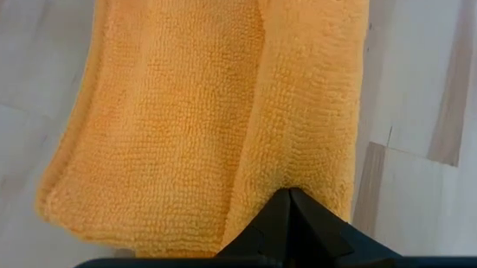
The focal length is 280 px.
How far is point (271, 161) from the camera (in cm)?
10.9
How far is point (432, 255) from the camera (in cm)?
12.6
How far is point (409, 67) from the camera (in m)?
0.142
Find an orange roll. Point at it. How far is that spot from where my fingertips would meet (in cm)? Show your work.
Where the fingertips would meet: at (286, 202), depth ≈ 11.0 cm
Orange roll: at (275, 159), depth ≈ 10.9 cm
Forward = object depth - fingertip depth = 10.9 - 11.0 = -0.1 cm
Right of the fingertips ≈ -0.4 cm
Down from the fingertips ≈ -1.7 cm
Straight-line distance = sqrt(forward^2 + right^2 + down^2) = sqrt((-0.1)^2 + (-0.4)^2 + (-1.7)^2) = 1.7 cm
